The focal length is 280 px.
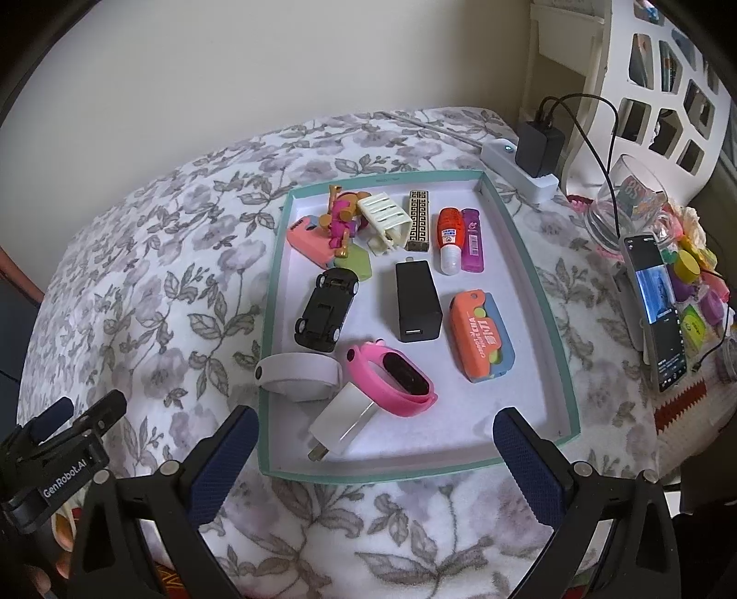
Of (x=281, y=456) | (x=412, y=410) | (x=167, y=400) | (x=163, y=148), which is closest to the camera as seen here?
(x=412, y=410)

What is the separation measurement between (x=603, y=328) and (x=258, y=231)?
15.51 inches

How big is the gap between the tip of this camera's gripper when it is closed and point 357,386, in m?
0.048

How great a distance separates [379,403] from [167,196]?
561 millimetres

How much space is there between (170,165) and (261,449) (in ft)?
2.210

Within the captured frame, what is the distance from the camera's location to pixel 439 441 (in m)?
0.189

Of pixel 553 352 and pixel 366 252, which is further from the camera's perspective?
pixel 366 252

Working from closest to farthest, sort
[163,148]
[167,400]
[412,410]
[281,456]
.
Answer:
[412,410], [281,456], [167,400], [163,148]

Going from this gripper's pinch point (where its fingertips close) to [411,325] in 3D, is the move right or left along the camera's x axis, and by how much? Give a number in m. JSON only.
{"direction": "right", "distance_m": 0.026}

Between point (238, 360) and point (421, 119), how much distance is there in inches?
18.87

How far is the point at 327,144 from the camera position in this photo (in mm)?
384

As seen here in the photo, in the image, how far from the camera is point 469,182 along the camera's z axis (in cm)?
29.1

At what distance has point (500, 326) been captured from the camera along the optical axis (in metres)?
0.203

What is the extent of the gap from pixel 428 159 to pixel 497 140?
0.357ft

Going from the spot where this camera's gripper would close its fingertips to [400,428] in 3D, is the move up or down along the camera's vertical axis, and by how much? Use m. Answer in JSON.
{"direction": "down", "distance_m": 0.039}

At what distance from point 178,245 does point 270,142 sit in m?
0.261

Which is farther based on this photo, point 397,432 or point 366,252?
point 366,252

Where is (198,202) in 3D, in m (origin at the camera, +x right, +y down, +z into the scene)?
(-0.282, -0.198, 0.363)

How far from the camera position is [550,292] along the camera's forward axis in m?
0.233

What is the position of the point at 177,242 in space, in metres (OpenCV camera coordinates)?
(-0.287, -0.120, 0.330)

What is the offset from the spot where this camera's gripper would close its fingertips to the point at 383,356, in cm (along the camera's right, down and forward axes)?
(0.7, -1.3, 8.1)

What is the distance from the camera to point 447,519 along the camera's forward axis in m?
0.163

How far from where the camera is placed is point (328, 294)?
0.226m

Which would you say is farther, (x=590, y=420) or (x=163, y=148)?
(x=163, y=148)

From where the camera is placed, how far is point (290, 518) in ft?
0.565

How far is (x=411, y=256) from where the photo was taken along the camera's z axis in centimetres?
26.3

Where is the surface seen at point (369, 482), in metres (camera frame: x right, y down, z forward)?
(-0.003, 0.098, 0.157)
